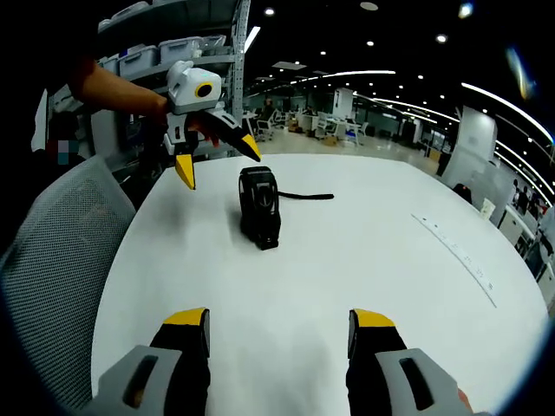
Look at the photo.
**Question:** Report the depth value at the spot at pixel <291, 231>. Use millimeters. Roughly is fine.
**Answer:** 271 mm

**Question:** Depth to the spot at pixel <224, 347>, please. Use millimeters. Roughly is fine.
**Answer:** 128 mm

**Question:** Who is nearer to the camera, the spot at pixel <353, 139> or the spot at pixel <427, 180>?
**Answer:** the spot at pixel <427, 180>

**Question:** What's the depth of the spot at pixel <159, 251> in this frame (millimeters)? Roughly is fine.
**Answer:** 217 mm

